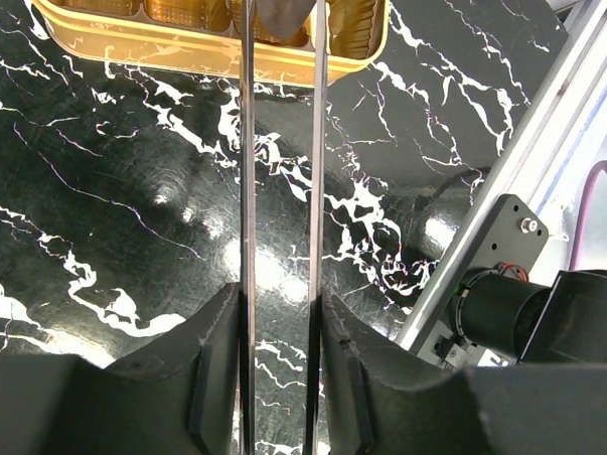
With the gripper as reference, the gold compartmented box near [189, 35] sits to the left.
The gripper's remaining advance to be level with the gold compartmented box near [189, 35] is 0.116 meters.
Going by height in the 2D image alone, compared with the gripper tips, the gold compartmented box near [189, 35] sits higher.
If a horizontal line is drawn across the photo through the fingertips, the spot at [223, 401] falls below it.
